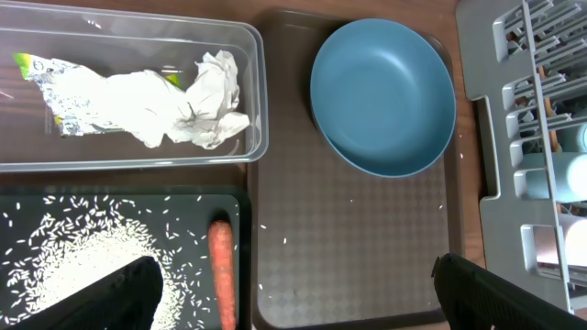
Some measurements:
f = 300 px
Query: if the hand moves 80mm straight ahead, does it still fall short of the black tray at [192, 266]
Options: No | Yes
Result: Yes
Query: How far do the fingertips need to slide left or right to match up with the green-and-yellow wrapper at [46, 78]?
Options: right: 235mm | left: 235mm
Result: left: 235mm
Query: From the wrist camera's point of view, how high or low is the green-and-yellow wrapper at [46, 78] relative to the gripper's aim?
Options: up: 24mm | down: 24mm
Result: up: 24mm
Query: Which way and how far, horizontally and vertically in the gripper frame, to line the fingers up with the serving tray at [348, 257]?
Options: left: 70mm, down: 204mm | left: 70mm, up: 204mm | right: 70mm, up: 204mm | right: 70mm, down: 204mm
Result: right: 70mm, down: 204mm
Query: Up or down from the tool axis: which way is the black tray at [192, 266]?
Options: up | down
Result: down
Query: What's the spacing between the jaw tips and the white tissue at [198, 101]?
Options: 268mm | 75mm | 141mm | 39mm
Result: 268mm
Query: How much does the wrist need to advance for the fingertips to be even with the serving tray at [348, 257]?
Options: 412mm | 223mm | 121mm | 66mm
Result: 223mm
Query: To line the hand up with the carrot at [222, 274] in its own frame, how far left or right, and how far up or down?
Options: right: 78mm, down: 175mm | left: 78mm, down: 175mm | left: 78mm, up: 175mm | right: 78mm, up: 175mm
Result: left: 78mm, down: 175mm
